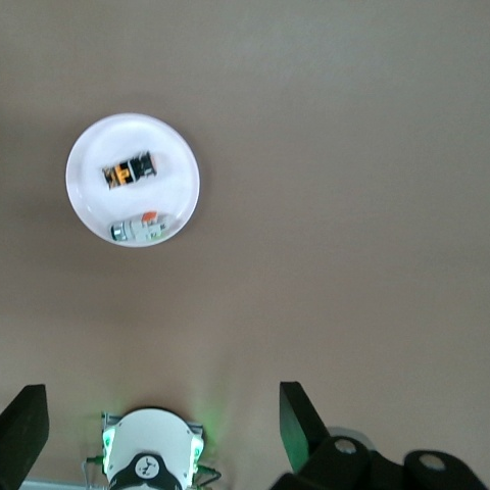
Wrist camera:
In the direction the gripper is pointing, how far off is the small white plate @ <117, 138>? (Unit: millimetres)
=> About 386mm.
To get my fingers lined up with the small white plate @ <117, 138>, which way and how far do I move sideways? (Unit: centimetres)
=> Left: 8.1cm.
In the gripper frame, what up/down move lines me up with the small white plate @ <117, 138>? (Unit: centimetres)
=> Up: 16.1cm.
